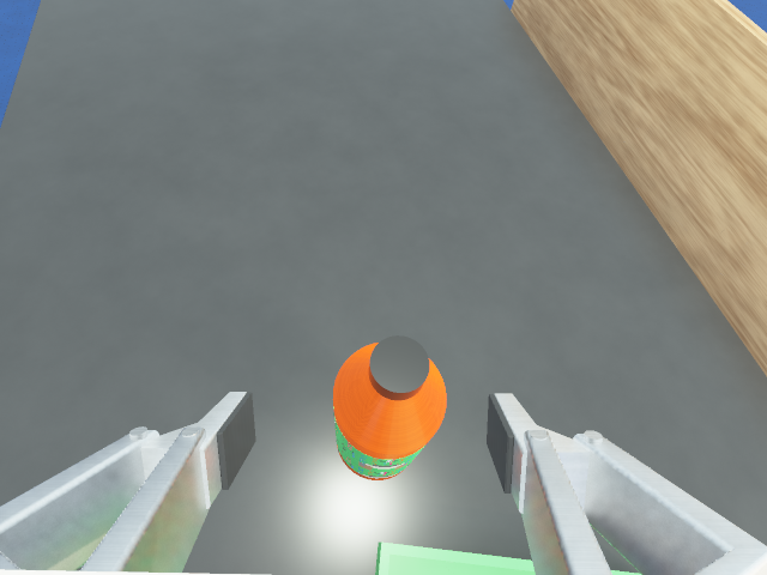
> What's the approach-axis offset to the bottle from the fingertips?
2.6 inches
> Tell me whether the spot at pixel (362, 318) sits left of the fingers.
yep
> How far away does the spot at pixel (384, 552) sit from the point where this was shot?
11.3 inches
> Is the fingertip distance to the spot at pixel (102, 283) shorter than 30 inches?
yep
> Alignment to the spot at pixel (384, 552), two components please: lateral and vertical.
right 0.1 inches, down 6.2 inches
